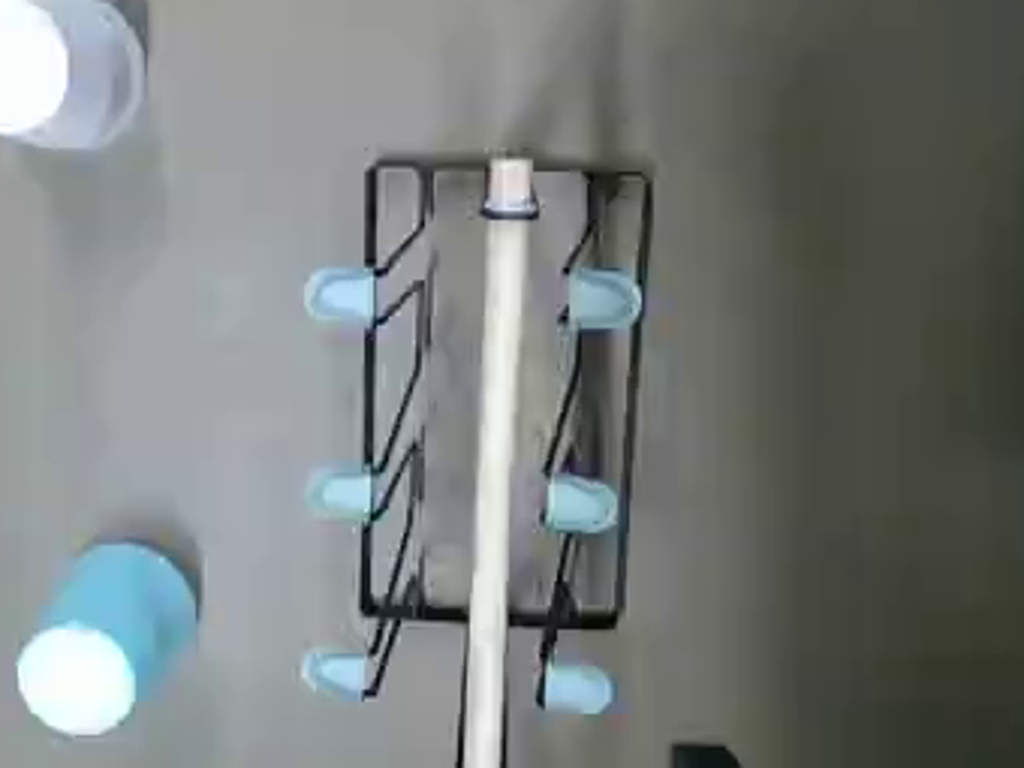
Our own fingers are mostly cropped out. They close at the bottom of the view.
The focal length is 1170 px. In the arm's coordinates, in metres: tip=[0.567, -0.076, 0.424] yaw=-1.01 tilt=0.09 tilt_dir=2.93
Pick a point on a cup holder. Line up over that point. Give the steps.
Cup holder: pixel (495, 426)
Where the gripper would land: (444, 319)
Error right in the picture ≈ 0.024 m
Error up in the picture ≈ -0.011 m
Picture right, in the arm's axes = (cos(yaw), sin(yaw)) = (cos(-1.01), sin(-1.01)) = (0.532, -0.847)
Picture up, in the arm's axes = (-sin(yaw), cos(yaw)) = (0.847, 0.532)
Move = error right × picture right + error up × picture up = 0.024 × (0.532, -0.847) + (-0.011) × (0.847, 0.532) = (0.003, -0.026) m
Target = tip + move = (0.567, -0.076) + (0.003, -0.026) = (0.570, -0.102) m
Length of the move = √(0.003² + (-0.026)²) = 0.026 m
Lined up already (within 0.02 m)? 0.026 ≥ 0.02, so no
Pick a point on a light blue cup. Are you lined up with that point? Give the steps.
Light blue cup: pixel (112, 636)
Where the gripper would land: (444, 319)
Error right in the picture ≈ -0.146 m
Error up in the picture ≈ -0.134 m
Picture right, in the arm's axes = (cos(yaw), sin(yaw)) = (cos(-1.01), sin(-1.01)) = (0.532, -0.847)
Picture up, in the arm's axes = (-sin(yaw), cos(yaw)) = (0.847, 0.532)
Move = error right × picture right + error up × picture up = -0.146 × (0.532, -0.847) + (-0.134) × (0.847, 0.532) = (-0.191, 0.052) m
Target = tip + move = (0.567, -0.076) + (-0.191, 0.052) = (0.376, -0.024) m
Length of the move = √((-0.191)² + 0.052²) = 0.198 m
Lined up (within 0.02 m)? 0.198 ≥ 0.02, so no
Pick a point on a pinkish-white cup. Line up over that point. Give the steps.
Pinkish-white cup: pixel (43, 67)
Where the gripper would land: (444, 319)
Error right in the picture ≈ -0.164 m
Error up in the picture ≈ 0.117 m
Picture right, in the arm's axes = (cos(yaw), sin(yaw)) = (cos(-1.01), sin(-1.01)) = (0.532, -0.847)
Picture up, in the arm's axes = (-sin(yaw), cos(yaw)) = (0.847, 0.532)
Move = error right × picture right + error up × picture up = -0.164 × (0.532, -0.847) + 0.117 × (0.847, 0.532) = (0.012, 0.201) m
Target = tip + move = (0.567, -0.076) + (0.012, 0.201) = (0.579, 0.125) m
Length of the move = √(0.012² + 0.201²) = 0.201 m
Lined up already (within 0.02 m)? 0.201 ≥ 0.02, so no
